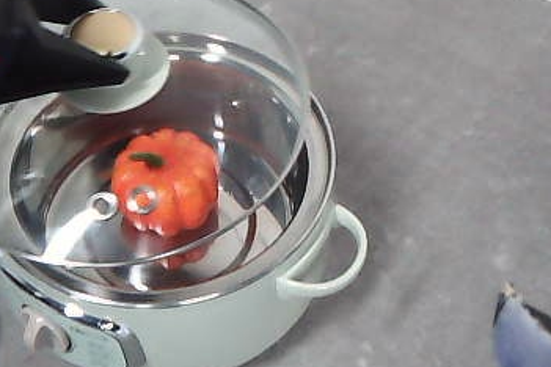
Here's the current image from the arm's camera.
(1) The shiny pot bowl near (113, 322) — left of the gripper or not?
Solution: Yes.
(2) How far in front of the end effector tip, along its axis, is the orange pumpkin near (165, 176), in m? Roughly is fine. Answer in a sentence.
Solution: The along-axis distance from the fingertips to the orange pumpkin near (165, 176) works out to 0.34 m.
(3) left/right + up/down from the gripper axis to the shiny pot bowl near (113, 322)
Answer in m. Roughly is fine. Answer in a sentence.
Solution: It's 0.08 m left and 0.16 m down in the gripper's frame.
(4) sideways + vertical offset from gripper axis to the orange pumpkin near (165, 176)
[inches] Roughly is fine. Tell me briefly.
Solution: Shift 2 in left and 4 in down.
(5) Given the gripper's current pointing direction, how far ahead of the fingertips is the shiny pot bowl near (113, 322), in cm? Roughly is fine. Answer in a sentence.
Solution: The axial distance from the jaws to the shiny pot bowl near (113, 322) is 25 cm.
